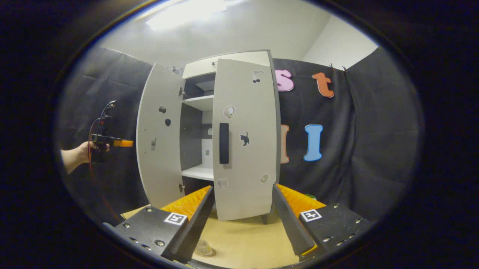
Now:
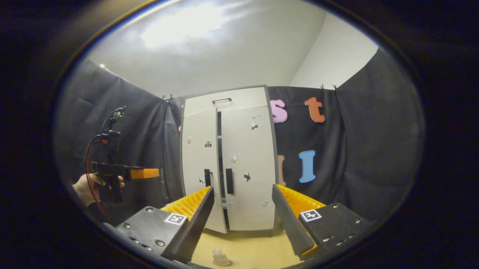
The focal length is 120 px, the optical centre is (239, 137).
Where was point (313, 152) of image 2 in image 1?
[320, 127]
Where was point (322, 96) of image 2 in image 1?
[331, 73]
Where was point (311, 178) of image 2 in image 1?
[317, 157]
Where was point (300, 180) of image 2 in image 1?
[305, 157]
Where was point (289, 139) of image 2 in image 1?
[294, 110]
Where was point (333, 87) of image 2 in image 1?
[343, 68]
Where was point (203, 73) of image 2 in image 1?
[209, 49]
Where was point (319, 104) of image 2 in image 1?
[328, 80]
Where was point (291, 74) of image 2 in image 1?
[301, 54]
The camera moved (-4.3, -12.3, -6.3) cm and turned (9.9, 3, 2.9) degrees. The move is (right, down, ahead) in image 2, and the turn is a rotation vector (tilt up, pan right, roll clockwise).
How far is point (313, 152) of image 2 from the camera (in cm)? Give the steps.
Match in image 1: (320, 127)
Lens distortion: too large to triangulate
Estimated depth ≈ 87.6 cm
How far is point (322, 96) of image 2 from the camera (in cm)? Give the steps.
Match in image 1: (331, 73)
Lens distortion: too large to triangulate
Estimated depth ≈ 96.5 cm
